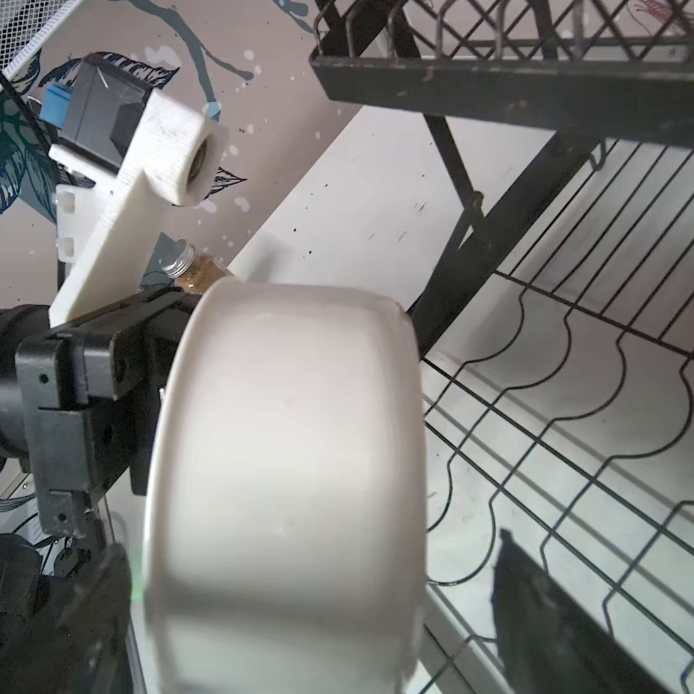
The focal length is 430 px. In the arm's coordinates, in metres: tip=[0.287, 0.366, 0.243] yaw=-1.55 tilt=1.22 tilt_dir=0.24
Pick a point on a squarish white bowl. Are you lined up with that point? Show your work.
Squarish white bowl: at (285, 473)
Spot straight below the gripper: (308, 563)
Offset right in the image ≈ 0.008 m, after correcting for the viewing angle (in raw pixels, the point is left of the landing spot)
Offset up in the image ≈ 0.011 m
Image right, in the arm's axes = (cos(yaw), sin(yaw)) = (cos(-1.55), sin(-1.55)) = (0.021, -1.000)
Image up, in the arm's axes = (-sin(yaw), cos(yaw)) = (1.000, 0.021)
Move = offset right · image right + offset up · image up = 0.008 · (0.021, -1.000) + 0.011 · (1.000, 0.021) = (0.011, -0.008) m
Target = tip + move = (0.287, 0.366) + (0.011, -0.008) = (0.298, 0.358) m
Length of the move = √(0.011² + (-0.008)²) = 0.014 m
Lined up (within 0.02 m)? 0.014 < 0.02, so yes
